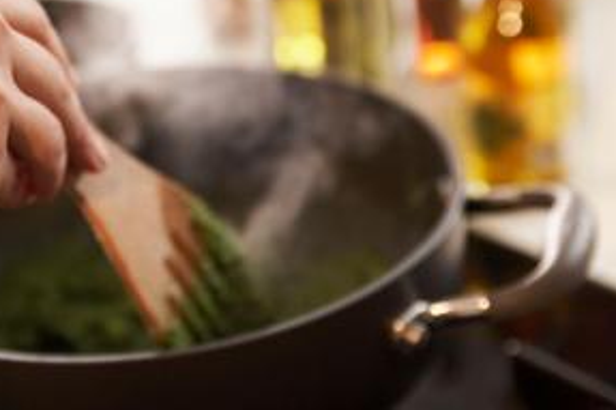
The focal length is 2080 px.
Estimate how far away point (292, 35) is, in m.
1.252
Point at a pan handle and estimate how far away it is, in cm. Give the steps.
Pixel: (529, 288)
Edges: (404, 346), (589, 209)
Size in pixels = √((589 - 404)² + (346 - 209)²) = 230 px
Physical size ≈ 9.7 cm
Distance = focal length × physical size / size in pixels = 2080 × 9.7 / 230 = 87.7 cm
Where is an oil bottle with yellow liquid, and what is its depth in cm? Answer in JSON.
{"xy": [516, 48], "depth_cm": 113.5}
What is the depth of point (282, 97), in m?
1.066
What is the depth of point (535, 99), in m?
1.130
